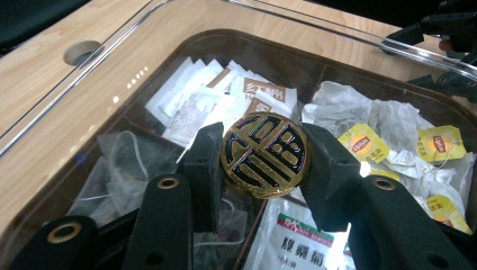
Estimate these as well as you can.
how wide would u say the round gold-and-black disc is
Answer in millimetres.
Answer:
32
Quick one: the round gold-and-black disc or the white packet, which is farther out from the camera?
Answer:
white packet
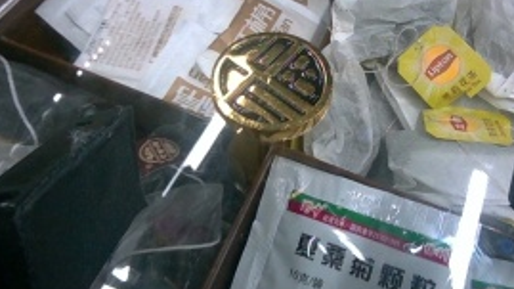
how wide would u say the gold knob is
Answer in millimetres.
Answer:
33
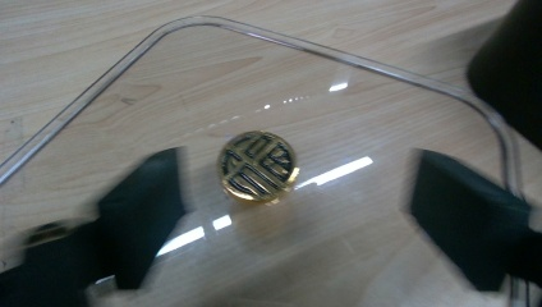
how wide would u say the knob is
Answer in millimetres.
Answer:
32
